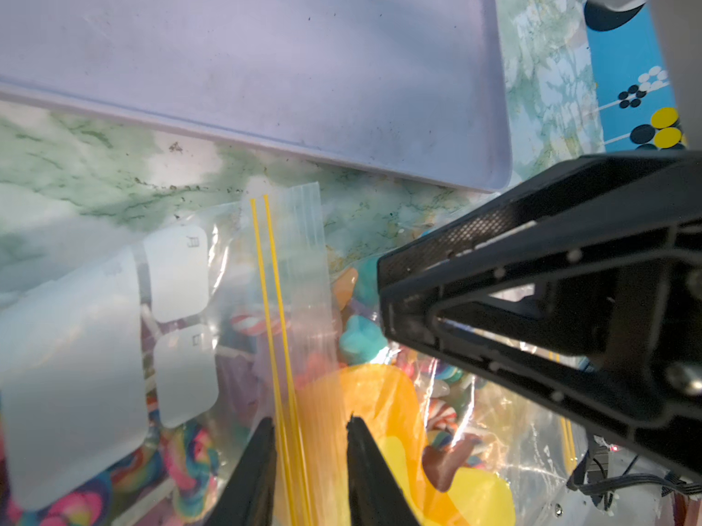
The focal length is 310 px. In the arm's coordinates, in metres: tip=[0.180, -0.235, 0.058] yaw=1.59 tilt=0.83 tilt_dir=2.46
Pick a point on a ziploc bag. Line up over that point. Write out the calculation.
Ziploc bag: pixel (77, 447)
Going straight down, the gripper lands at: (306, 434)
Error right in the picture ≈ -0.058 m
Error up in the picture ≈ 0.003 m
Picture right, in the arm's axes = (cos(yaw), sin(yaw)) = (cos(1.59), sin(1.59)) = (-0.019, 1.000)
Picture up, in the arm's axes = (-sin(yaw), cos(yaw)) = (-1.000, -0.019)
Move = error right * picture right + error up * picture up = -0.058 * (-0.019, 1.000) + 0.003 * (-1.000, -0.019) = (-0.002, -0.058) m
Goal = tip + move = (0.180, -0.235) + (-0.002, -0.058) = (0.178, -0.293) m
Distance to move = sqrt((-0.002)^2 + (-0.058)^2) = 0.058 m
Already lined up (within 0.02 m)? 0.058 >= 0.02, so no
